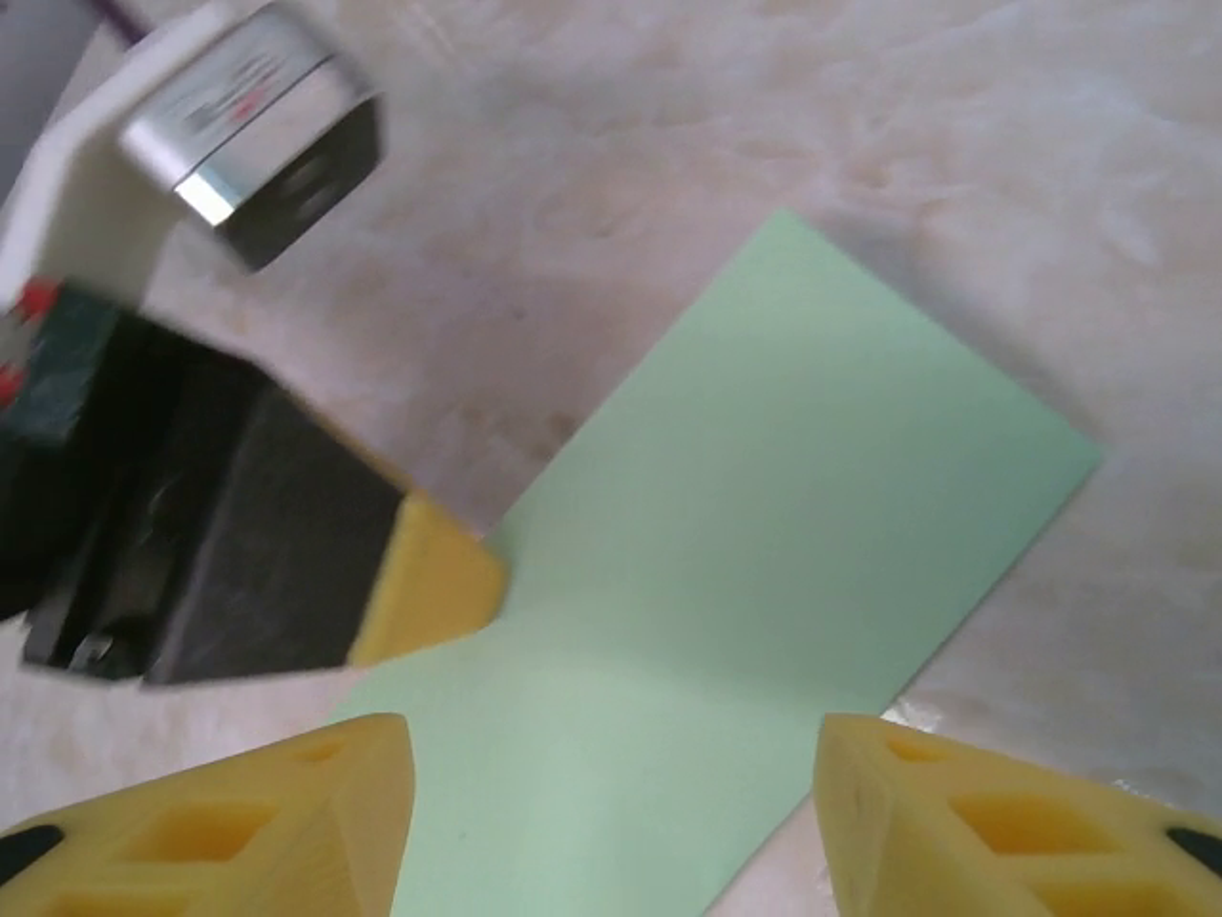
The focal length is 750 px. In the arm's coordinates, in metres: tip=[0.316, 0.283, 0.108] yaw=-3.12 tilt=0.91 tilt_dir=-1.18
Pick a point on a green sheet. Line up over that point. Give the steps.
Green sheet: pixel (812, 478)
Spot straight below the gripper: (791, 755)
Gap right in the picture ≈ 0.013 m
Gap up in the picture ≈ 0.065 m
Picture right, in the arm's axes = (cos(yaw), sin(yaw)) = (cos(-3.12), sin(-3.12)) = (-1.000, -0.022)
Picture up, in the arm's axes = (-sin(yaw), cos(yaw)) = (0.022, -1.000)
Move = gap right × picture right + gap up × picture up = 0.013 × (-1.000, -0.022) + 0.065 × (0.022, -1.000) = (-0.012, -0.065) m
Goal = tip + move = (0.316, 0.283) + (-0.012, -0.065) = (0.304, 0.218) m
Distance to move = √((-0.012)² + (-0.065)²) = 0.066 m
Lined up before moving (within 0.02 m)? 0.066 ≥ 0.02, so no
